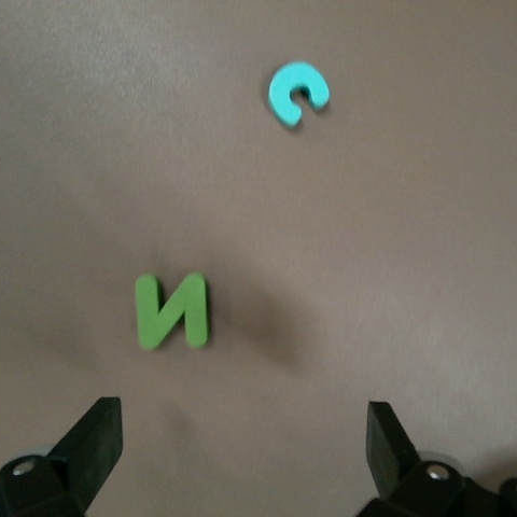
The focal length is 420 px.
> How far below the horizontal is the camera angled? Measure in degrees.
85°
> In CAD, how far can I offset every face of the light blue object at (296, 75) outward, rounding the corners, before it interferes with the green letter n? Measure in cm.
7 cm
